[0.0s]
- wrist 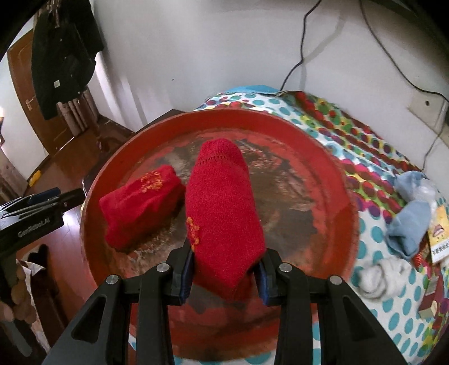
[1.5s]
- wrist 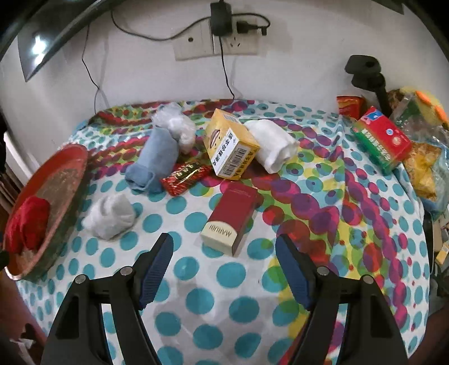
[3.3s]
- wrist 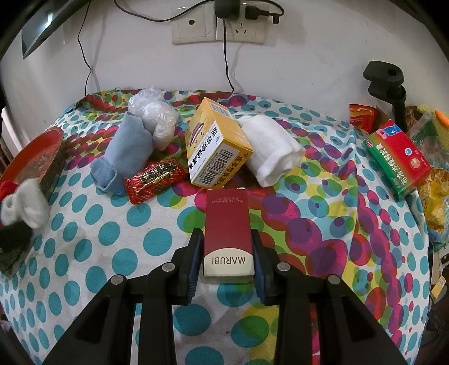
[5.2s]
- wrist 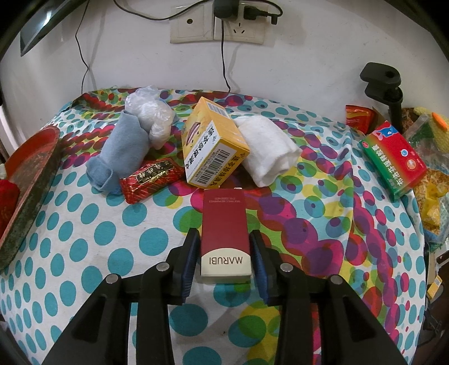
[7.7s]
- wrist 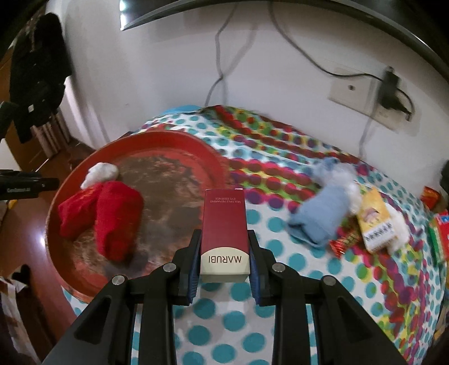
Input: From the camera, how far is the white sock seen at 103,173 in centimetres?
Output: 24.5
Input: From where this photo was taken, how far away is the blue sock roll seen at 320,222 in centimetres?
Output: 18.7
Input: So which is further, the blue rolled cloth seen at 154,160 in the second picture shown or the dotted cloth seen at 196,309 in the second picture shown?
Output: blue rolled cloth
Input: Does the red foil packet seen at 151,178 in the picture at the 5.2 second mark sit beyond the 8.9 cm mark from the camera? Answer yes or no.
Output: yes
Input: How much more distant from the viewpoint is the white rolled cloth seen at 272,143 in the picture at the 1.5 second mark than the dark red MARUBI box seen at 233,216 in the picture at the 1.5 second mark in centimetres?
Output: 4.0
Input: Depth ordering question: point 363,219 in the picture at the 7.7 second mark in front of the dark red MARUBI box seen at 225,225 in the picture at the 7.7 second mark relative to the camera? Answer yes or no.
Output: no
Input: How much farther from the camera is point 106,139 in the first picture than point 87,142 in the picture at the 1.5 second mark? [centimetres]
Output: 76.8
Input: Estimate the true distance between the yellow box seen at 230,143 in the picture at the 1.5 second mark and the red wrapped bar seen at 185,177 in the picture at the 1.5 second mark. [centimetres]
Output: 6.4
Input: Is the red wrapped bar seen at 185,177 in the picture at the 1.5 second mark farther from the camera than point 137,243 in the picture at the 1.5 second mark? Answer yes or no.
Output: yes
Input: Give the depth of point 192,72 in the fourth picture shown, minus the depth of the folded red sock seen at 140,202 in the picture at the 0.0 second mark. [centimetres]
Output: 11.7
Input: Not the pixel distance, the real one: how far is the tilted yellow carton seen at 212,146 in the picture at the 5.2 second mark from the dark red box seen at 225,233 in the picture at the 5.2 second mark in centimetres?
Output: 6.2
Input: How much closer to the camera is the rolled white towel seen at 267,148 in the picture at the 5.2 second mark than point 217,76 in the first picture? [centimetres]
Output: 31.2
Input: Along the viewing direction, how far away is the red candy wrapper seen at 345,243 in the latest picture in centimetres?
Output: 17.6
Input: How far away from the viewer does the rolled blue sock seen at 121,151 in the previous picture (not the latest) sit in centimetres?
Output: 14.0
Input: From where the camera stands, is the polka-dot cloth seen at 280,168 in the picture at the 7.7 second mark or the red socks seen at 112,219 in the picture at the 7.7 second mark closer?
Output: red socks
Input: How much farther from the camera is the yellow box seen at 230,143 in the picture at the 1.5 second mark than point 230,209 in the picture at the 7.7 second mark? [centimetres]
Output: 6.1
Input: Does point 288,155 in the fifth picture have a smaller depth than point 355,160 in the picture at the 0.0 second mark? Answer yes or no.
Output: no
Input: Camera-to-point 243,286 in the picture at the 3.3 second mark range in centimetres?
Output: 10.4
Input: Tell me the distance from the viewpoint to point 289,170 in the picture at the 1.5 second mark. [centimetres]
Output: 21.0
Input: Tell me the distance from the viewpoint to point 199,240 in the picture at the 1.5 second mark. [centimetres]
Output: 16.3
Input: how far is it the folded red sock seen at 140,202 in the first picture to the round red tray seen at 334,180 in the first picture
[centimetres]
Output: 22.4
